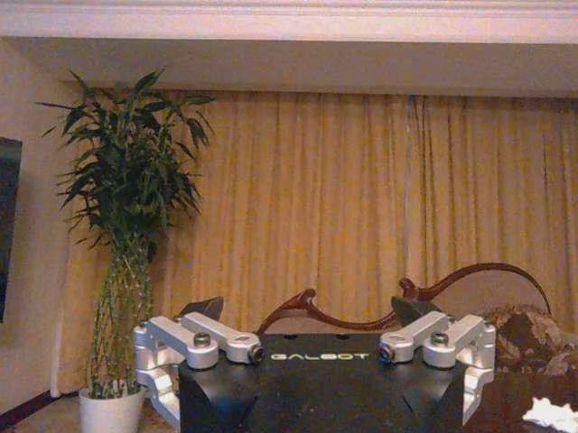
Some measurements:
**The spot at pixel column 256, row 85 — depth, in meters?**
roughly 2.559 meters

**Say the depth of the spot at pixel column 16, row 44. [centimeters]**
roughly 208.6 centimeters

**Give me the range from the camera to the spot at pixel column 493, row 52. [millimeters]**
roughly 1990 millimeters

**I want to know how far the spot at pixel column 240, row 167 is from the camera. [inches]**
roughly 105.7 inches

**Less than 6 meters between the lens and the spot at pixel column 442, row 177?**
yes

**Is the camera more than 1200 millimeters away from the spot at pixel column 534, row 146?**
yes

